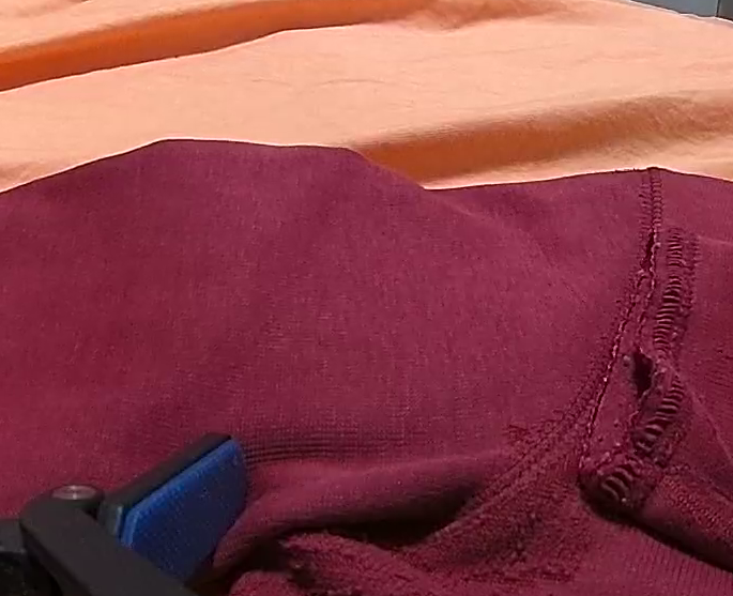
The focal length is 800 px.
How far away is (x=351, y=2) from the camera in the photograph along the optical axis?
503mm

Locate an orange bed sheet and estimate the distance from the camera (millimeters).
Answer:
[386, 61], 429 millimeters

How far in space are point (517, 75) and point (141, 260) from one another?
25.9 cm

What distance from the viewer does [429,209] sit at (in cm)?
21.9

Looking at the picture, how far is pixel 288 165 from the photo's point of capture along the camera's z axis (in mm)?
239

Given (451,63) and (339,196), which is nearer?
(339,196)

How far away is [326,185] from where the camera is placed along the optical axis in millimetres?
229

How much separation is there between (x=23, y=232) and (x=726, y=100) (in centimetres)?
28.0

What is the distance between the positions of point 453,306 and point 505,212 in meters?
0.056

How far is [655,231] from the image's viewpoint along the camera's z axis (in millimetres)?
212

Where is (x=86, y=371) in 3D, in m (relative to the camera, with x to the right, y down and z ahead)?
(-0.071, 0.019, 0.191)

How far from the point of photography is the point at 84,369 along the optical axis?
0.191m

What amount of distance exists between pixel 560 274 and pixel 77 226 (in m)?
0.138

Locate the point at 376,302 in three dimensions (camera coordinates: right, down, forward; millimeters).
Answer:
(2, 1, 187)

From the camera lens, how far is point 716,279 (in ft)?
0.631

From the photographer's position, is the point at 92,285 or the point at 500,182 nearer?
the point at 92,285

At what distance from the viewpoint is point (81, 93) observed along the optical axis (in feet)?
1.316
